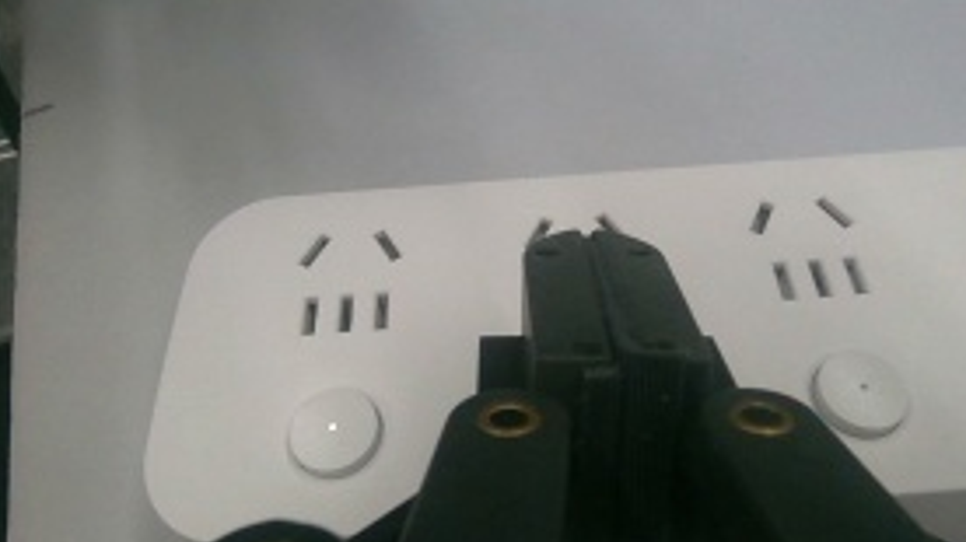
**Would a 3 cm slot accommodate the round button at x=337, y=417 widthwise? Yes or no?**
Yes.

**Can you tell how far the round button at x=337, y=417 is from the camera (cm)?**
Approx. 12.2 cm.

